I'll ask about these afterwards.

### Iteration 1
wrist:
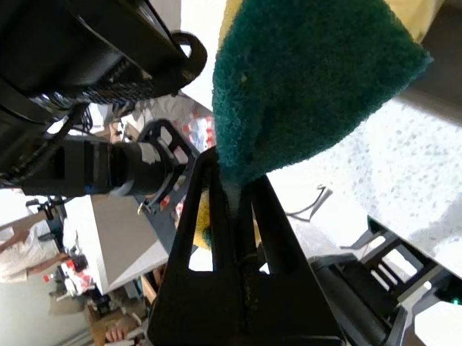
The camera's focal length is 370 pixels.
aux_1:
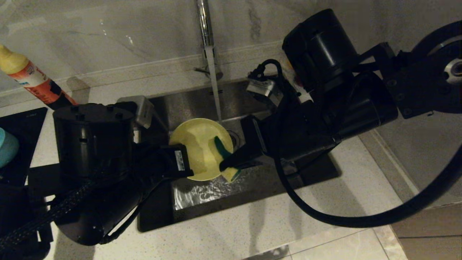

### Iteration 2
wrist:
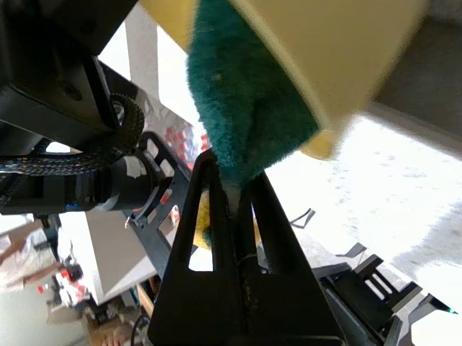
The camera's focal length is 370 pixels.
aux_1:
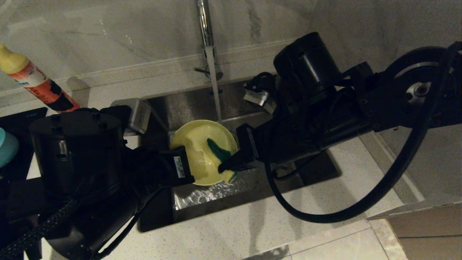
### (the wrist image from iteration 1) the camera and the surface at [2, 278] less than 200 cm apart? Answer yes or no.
no

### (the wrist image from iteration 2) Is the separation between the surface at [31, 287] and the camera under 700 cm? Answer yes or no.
yes

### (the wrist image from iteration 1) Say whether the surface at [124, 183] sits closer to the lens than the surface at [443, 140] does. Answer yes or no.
no

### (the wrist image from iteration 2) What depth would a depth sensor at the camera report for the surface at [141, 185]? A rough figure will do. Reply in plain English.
Around 53 cm.

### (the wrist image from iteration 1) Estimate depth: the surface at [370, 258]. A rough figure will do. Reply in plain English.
About 91 cm from the camera.

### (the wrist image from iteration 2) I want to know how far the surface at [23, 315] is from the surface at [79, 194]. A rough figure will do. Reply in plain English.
338 cm or so.

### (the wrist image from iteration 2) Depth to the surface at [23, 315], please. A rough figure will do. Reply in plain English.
Around 309 cm.

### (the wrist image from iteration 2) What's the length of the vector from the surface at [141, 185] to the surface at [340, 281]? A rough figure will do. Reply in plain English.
Around 45 cm.

